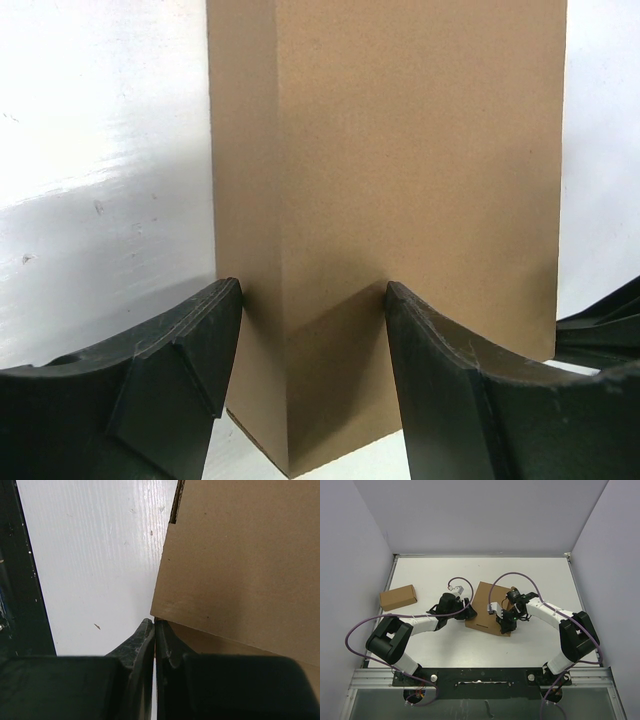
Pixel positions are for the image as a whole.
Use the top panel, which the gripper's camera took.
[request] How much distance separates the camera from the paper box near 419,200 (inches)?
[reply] 6.2in.
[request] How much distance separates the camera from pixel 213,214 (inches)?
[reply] 6.8in.
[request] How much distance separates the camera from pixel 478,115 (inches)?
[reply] 6.9in.
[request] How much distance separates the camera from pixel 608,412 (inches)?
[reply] 1.4in.
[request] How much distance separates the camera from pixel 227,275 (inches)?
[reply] 6.4in.
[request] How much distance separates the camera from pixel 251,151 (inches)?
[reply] 5.5in.
